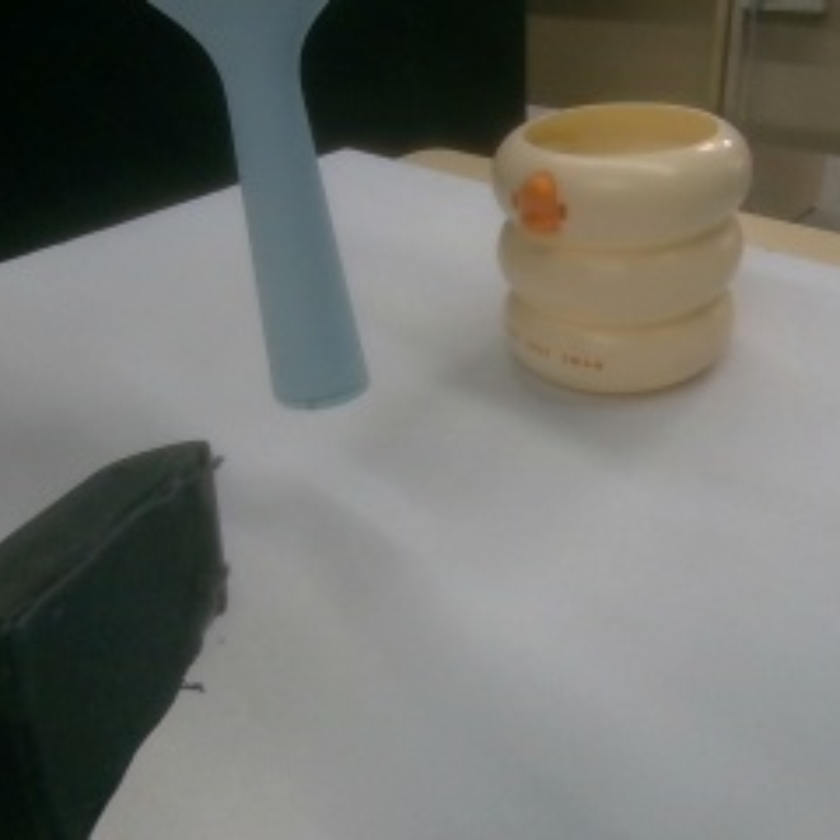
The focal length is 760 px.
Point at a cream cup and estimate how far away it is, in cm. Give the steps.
Position in the image: (624, 236)
Endpoints: (498, 248), (740, 248)
Size in the image = 740 - 498 = 242 px
Physical size ≈ 9.7 cm
Depth = focal length * physical size / size in the image = 760 * 9.7 / 242 = 30.5 cm
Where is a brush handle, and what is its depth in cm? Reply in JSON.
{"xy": [292, 229], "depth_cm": 21.6}
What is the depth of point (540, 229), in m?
0.284
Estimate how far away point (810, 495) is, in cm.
26.7
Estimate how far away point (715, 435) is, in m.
0.297
